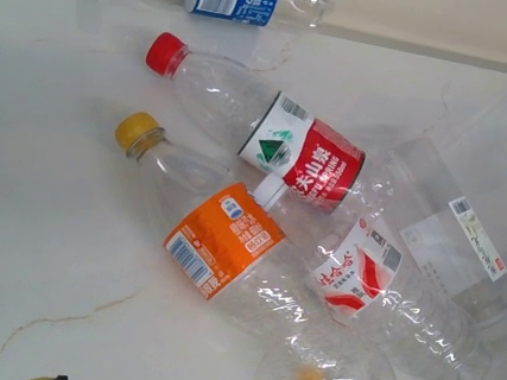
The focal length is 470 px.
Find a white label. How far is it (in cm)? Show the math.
Pixel: (360, 268)
Edge pixels: (338, 248), (384, 289)
Apparent size = √((384 − 338)² + (289 − 248)²) = 62 px
Actual size ≈ 4.6 cm
Depth = focal length × actual size / apparent size = 470 × 4.6 / 62 = 34.9 cm
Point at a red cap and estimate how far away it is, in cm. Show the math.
Pixel: (168, 51)
Edge pixels: (155, 70), (177, 38)
Apparent size = √((177 − 155)² + (70 − 38)²) = 39 px
Actual size ≈ 3.1 cm
Depth = focal length × actual size / apparent size = 470 × 3.1 / 39 = 37.4 cm
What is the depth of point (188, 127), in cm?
39.1
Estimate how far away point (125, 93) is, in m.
0.38
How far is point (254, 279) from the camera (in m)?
0.29
